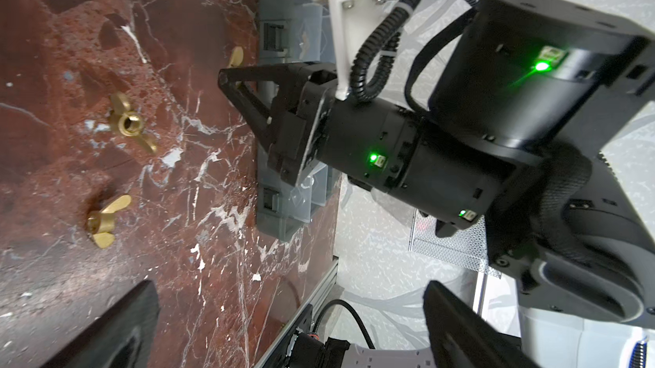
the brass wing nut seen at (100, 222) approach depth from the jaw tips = 0.073 m
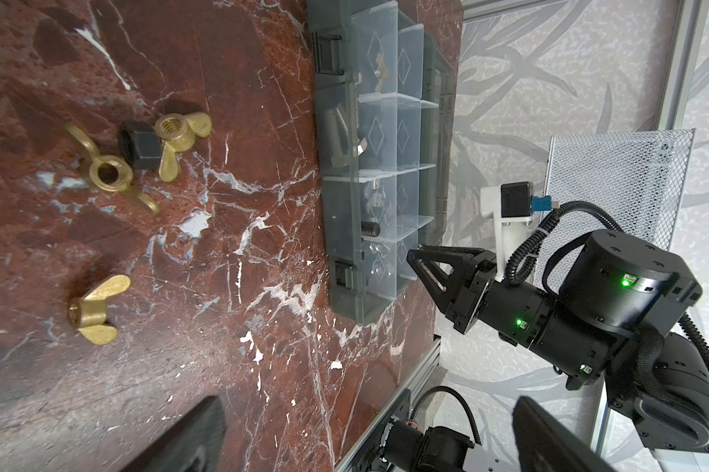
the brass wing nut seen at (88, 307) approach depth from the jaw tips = 0.054 m
